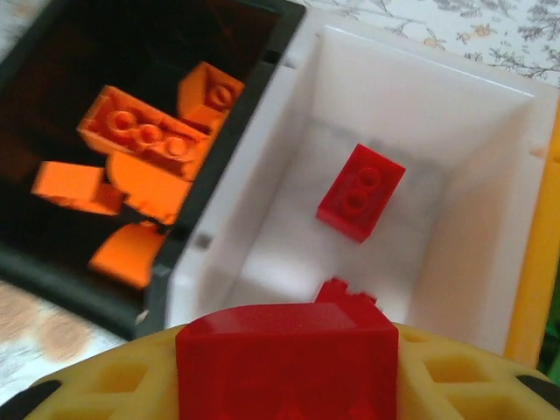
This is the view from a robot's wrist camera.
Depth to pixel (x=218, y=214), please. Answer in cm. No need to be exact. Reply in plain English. The estimated depth of pixel (x=218, y=214) from the camera is 13 cm.
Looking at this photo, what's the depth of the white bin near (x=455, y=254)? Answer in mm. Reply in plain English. The distance from the camera to the white bin near (x=455, y=254) is 166 mm.
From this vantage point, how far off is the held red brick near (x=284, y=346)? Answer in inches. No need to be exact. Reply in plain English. Looking through the camera, the held red brick near (x=284, y=346) is about 3 in away.
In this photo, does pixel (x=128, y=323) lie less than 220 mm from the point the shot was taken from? yes
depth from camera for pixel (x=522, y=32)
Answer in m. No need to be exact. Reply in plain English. Along the camera's viewing axis, pixel (x=522, y=32) is 0.26 m out.
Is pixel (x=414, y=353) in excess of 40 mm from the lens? yes
